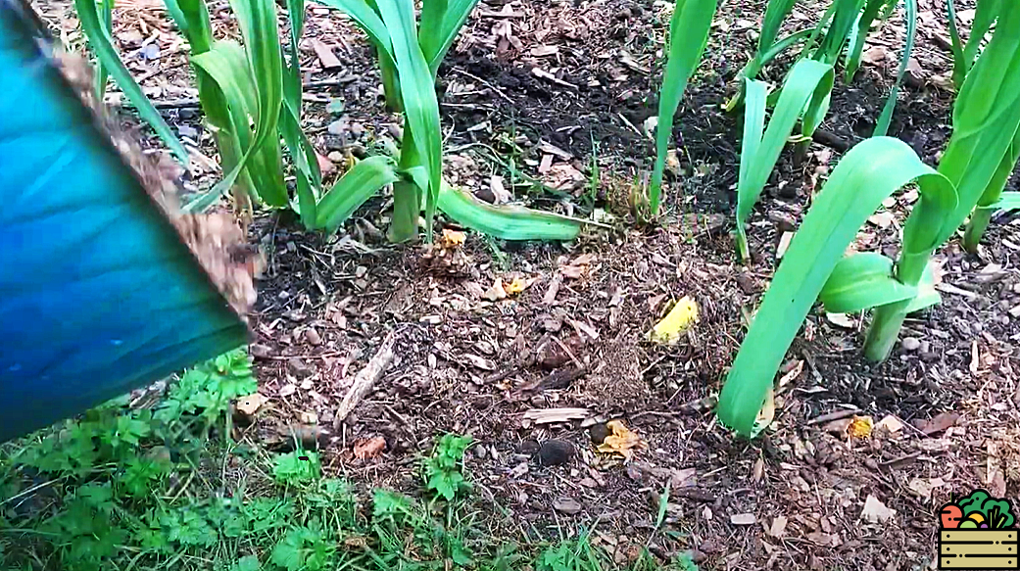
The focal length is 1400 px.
What's the depth of the green weed seedling near (447,467) in this frame?
Answer:
Roughly 1.075 meters.
What is the distance between the camera and the small stick near (365,380)?
Answer:
Roughly 1.132 meters.
Which one is less deep in the scene, pixel (113,331) or pixel (525,61)?
Answer:
Pixel (113,331).
From where this photo was taken, how far away is pixel (110,338)?
Answer:
Roughly 0.781 meters.
Could you check if pixel (351,409) is closer to the camera than 0.7 meters? Write 1 for yes and 0 for no.
Answer:
0
